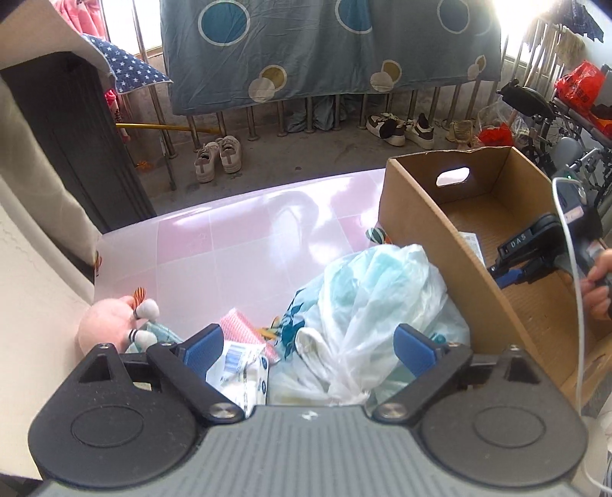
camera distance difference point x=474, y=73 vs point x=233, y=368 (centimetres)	92.1
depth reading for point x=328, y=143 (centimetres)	134.9
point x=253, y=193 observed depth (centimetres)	48.6
